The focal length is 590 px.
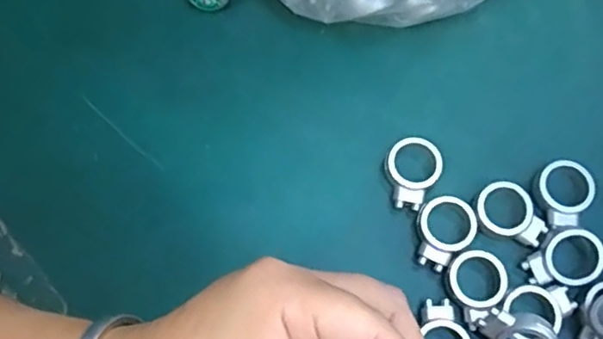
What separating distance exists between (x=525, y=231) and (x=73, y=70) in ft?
0.778

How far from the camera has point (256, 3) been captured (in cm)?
31.2

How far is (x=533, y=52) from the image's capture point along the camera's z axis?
1.005 ft

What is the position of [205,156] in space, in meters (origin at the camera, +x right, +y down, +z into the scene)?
(-0.048, -0.007, 0.292)

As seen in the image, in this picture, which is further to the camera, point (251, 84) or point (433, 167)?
point (251, 84)

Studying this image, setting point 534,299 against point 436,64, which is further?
point 436,64

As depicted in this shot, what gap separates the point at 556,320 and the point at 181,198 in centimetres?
18.0

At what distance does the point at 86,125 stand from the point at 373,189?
5.76 inches

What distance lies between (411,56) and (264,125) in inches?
3.28

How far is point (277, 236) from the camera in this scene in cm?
28.0

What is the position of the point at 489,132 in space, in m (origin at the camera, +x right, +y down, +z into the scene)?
(0.093, -0.018, 0.291)

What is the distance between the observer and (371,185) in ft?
0.930

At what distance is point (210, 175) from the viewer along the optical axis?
11.37 inches

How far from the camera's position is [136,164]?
11.34 inches

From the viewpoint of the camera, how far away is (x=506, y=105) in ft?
0.972

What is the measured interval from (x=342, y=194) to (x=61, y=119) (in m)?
0.146

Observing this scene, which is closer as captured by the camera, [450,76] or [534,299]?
[534,299]

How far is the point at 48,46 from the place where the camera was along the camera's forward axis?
0.999 feet

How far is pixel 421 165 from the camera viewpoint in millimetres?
277

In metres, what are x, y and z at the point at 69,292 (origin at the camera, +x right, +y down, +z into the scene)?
(-0.107, 0.057, 0.269)

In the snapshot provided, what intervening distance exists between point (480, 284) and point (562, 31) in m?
0.144
